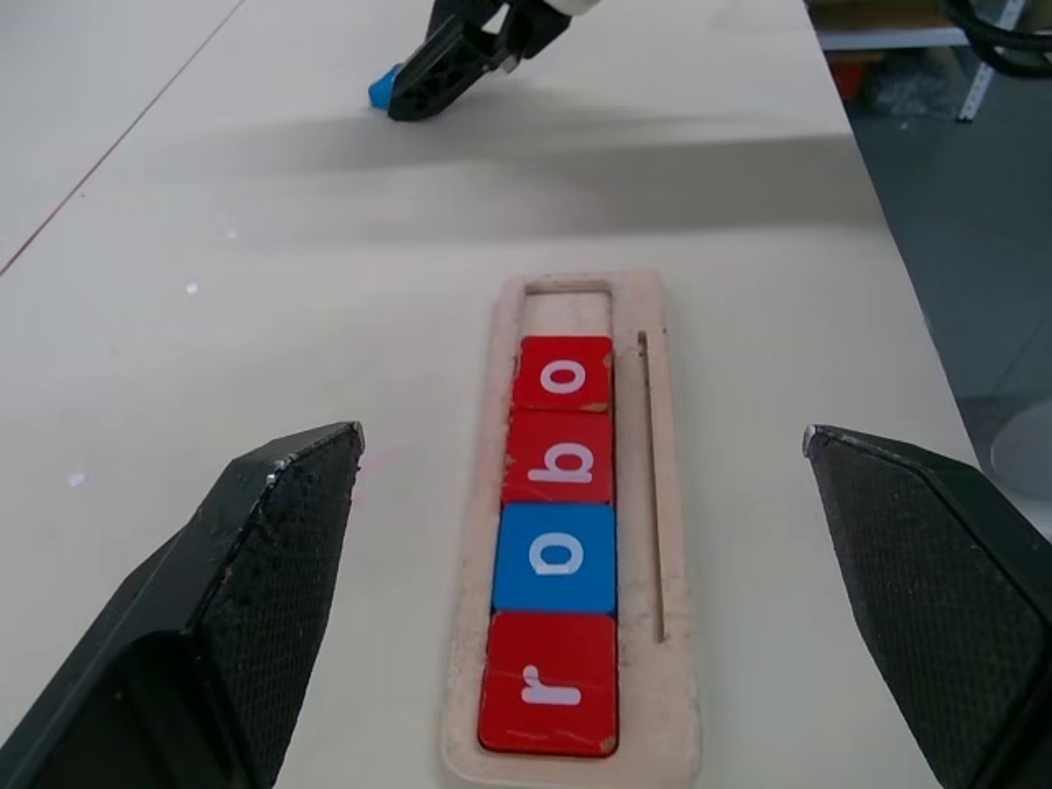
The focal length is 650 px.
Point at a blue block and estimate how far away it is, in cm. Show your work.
Pixel: (556, 549)
Endpoints: (496, 556), (615, 559)
Apparent span = √((615 − 496)² + (559 − 556)²) = 119 px
Actual span ≈ 3.1 cm
Depth = focal length × actual span / apparent span = 650 × 3.1 / 119 = 16.9 cm
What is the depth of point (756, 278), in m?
0.24
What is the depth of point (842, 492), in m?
0.09
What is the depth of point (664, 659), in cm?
15.3
